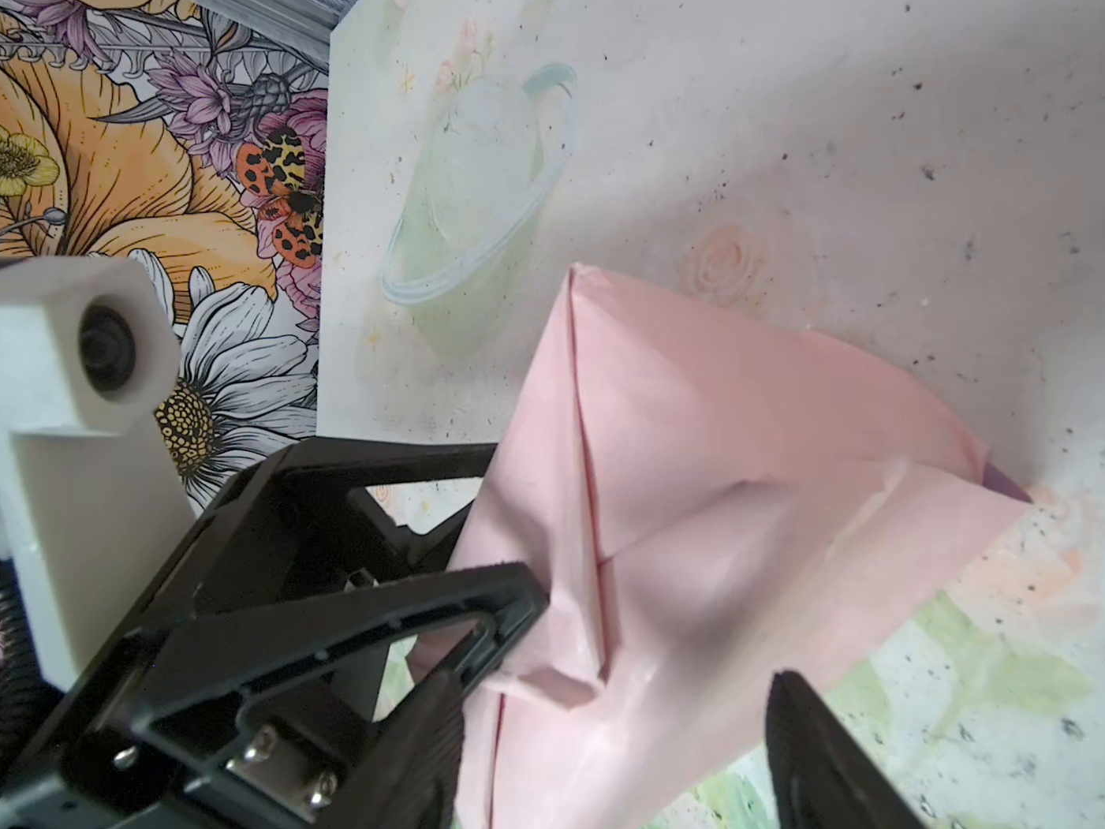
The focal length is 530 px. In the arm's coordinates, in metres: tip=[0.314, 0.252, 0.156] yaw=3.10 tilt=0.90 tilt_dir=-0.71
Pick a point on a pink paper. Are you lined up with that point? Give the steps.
Pink paper: at (736, 497)
Going straight down, the gripper lands at: (667, 670)
Gap right in the image ≈ 0.014 m
Gap up in the image ≈ 0.034 m
Image right, in the arm's axes = (cos(yaw), sin(yaw)) = (cos(3.10), sin(3.10)) = (-0.999, 0.042)
Image up, in the arm's axes = (-sin(yaw), cos(yaw)) = (-0.042, -0.999)
Move = gap right * image right + gap up * image up = 0.014 * (-0.999, 0.042) + 0.034 * (-0.042, -0.999) = (-0.015, -0.033) m
Goal = tip + move = (0.314, 0.252) + (-0.015, -0.033) = (0.299, 0.219) m
Length of the move = sqrt((-0.015)^2 + (-0.033)^2) = 0.036 m
Lined up (within 0.02 m)? 0.036 >= 0.02, so no
